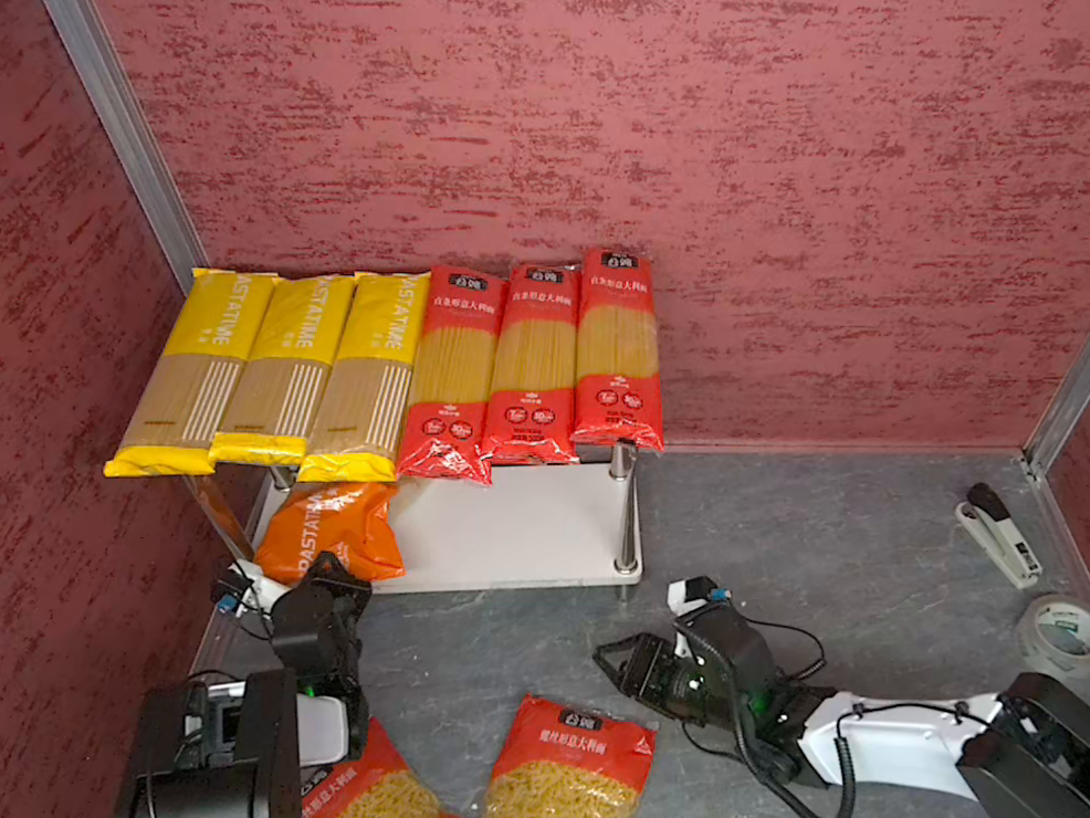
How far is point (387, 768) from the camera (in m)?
0.876
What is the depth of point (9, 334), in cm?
73.2
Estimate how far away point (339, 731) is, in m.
0.709
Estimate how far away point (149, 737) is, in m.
0.510
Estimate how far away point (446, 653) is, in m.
1.015
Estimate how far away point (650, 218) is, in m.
0.959
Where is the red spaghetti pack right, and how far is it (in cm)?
(617, 404), 75.6 cm
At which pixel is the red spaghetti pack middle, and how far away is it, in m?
(534, 392), 0.758 m
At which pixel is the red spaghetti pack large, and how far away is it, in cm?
(456, 352), 80.0 cm
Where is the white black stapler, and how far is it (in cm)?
(999, 537), 109.3 cm
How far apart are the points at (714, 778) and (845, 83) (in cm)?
76.7
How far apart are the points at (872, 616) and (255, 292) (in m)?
0.837
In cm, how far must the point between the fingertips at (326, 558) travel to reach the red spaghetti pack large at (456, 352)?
31.5
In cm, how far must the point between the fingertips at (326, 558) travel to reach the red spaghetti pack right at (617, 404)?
42.1
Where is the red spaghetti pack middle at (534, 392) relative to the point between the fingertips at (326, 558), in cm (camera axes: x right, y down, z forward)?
26.6, -16.5, -18.6
